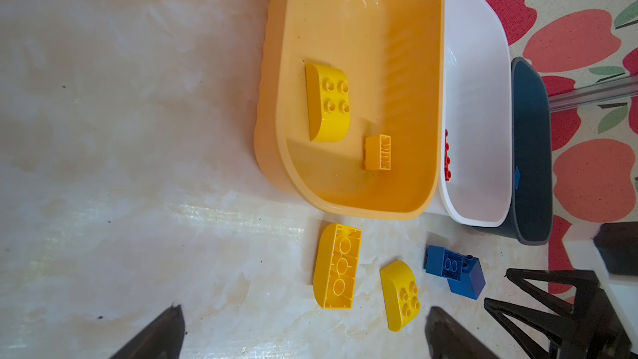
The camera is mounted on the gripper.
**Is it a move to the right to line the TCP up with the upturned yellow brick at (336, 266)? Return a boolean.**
True

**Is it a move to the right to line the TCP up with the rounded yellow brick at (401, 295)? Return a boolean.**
True

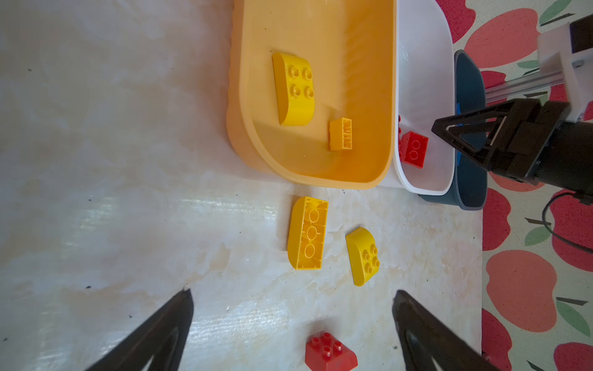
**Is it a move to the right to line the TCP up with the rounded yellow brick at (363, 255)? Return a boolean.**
True

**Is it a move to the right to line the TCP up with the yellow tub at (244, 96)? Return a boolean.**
False

